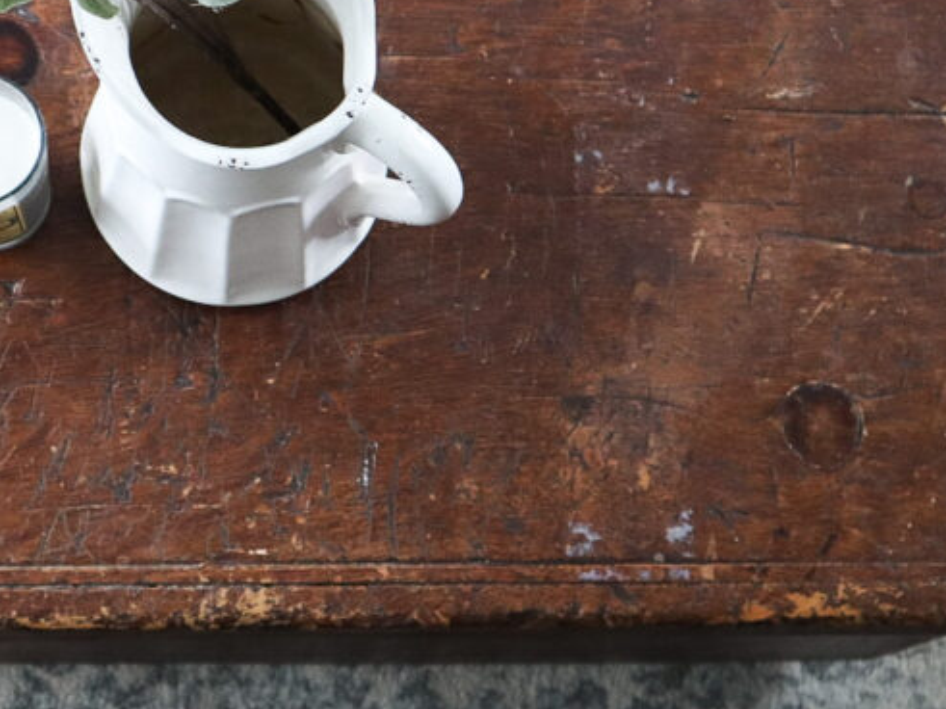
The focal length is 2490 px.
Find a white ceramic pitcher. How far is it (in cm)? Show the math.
Location: (257, 187)
Edges: (99, 228), (386, 101)
Size in pixels = √((386 - 99)² + (228 - 101)²) = 314 px
Actual size ≈ 14.2 cm
Distance = focal length × actual size / size in pixels = 2490 × 14.2 / 314 = 112.6 cm
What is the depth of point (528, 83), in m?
1.257
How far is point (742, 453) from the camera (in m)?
1.206
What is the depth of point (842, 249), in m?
1.233
